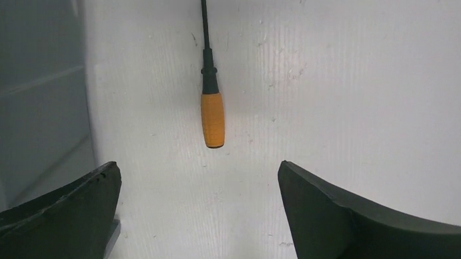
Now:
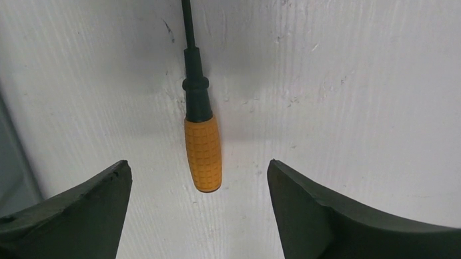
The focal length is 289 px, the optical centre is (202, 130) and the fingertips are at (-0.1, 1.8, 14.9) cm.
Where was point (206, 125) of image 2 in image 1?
[215, 96]
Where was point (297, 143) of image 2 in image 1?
[276, 117]
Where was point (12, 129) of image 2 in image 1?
[86, 102]
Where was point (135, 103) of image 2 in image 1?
[169, 85]
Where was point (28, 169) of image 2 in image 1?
[90, 133]
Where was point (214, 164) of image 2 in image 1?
[219, 125]
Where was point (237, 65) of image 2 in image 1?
[234, 60]
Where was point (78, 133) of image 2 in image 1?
[128, 106]
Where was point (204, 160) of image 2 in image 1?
[213, 121]
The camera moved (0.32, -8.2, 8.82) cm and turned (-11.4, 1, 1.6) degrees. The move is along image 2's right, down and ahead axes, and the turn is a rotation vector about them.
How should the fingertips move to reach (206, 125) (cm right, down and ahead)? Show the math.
In image 1: (215, 96)
Lens distortion: small
With the camera's turn undone = (215, 96) rotated by (11.4, -1, -1.6) degrees = (209, 35)
Disparity in y = 35 - 125 = -90 px
Pixels from centre = 35 - 130 = -95 px
Depth = (focal length * move down - pixels from centre * move ahead) / disparity = (289 * (-8.2) - (-95) * 8.82) / (-90) = (-2369.8 - (-837.9)) / (-90) = -1531.9 / (-90) = 17.0 cm
Right of the camera = (x - centre x) * depth / focal length = (206 - 202) * 17.0 / 289 = 0.2 cm
Down from the camera = (y - centre y) * depth / focal length = (125 - 130) * 17.0 / 289 = -0.3 cm
From the fingertips = (right, down, depth) - fingertips = (0.2, -0.3, 17.0) - (-0.1, 1.8, 14.9) = (0.3, -2.1, 2.1) cm
Would the fingertips close on that exact spot? no
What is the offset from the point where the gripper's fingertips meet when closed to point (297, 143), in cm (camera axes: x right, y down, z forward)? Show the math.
In image 1: (276, 117)
Lens distortion: small
With the camera's turn undone = (276, 117) rotated by (11.4, -1, -1.6) degrees = (272, 56)
Disparity in y = 56 - 143 = -87 px
Pixels from centre = 56 - 130 = -74 px
Depth = (focal length * move down - pixels from centre * move ahead) / disparity = (289 * (-8.2) - (-74) * 8.82) / (-87) = (-2369.8 - (-652.68)) / (-87) = -1717.12 / (-87) = 19.7 cm
Right of the camera = (x - centre x) * depth / focal length = (297 - 202) * 19.7 / 289 = 6.5 cm
Down from the camera = (y - centre y) * depth / focal length = (143 - 130) * 19.7 / 289 = 0.9 cm
From the fingertips = (right, down, depth) - fingertips = (6.5, 0.9, 19.7) - (-0.1, 1.8, 14.9) = (6.6, -0.9, 4.8) cm
Would the fingertips close on that exact spot? no
